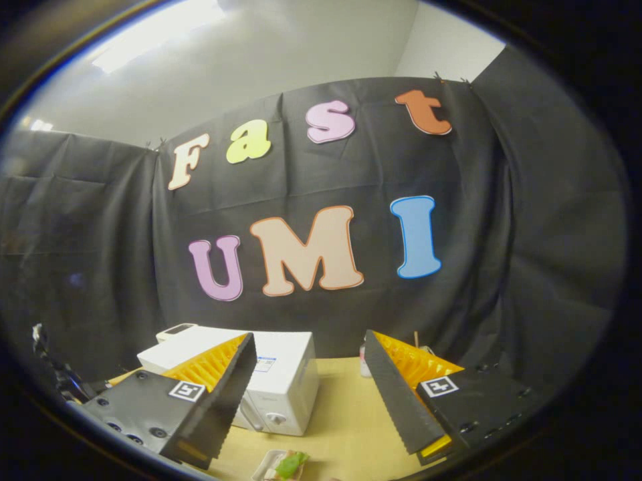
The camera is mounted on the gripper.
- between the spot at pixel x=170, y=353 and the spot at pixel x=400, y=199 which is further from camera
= spot at pixel x=400, y=199
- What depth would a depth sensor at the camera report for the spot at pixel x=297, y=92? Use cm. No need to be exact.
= 74
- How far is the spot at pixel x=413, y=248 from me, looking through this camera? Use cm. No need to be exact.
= 65
